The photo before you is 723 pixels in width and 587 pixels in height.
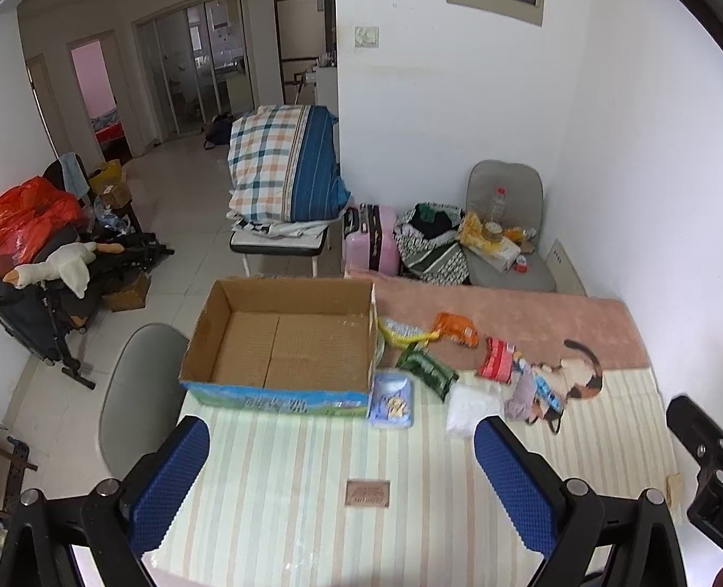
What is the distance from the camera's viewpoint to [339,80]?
3.345ft

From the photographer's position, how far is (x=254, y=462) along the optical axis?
0.470 m

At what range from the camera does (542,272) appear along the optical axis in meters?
1.209

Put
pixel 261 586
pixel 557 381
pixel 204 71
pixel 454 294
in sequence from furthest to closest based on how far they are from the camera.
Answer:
pixel 204 71, pixel 454 294, pixel 557 381, pixel 261 586

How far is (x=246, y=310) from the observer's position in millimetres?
672

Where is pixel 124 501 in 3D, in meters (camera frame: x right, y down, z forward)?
(-0.061, 0.053, 0.054)

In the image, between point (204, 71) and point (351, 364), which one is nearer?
point (351, 364)

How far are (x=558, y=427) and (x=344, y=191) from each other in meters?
1.145

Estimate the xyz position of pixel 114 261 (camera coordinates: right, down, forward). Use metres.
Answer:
(-1.384, -0.213, 1.441)

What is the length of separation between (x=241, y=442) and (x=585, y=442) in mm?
669

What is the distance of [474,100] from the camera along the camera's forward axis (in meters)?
1.019

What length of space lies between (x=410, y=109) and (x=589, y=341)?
989 millimetres

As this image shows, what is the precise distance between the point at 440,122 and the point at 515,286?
69.1 centimetres

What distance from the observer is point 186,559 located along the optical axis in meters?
0.333

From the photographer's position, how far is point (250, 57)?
261.8 cm

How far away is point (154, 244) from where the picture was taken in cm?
169.9

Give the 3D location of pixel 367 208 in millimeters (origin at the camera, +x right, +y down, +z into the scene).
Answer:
(30, -361, 1353)

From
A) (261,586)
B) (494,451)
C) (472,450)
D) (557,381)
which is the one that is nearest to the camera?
(494,451)

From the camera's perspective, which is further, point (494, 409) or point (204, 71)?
point (204, 71)

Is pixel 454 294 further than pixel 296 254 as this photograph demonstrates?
No

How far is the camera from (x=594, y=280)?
0.907 meters

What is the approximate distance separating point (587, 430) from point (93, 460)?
181.7 cm

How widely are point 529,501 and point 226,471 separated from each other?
52.8cm
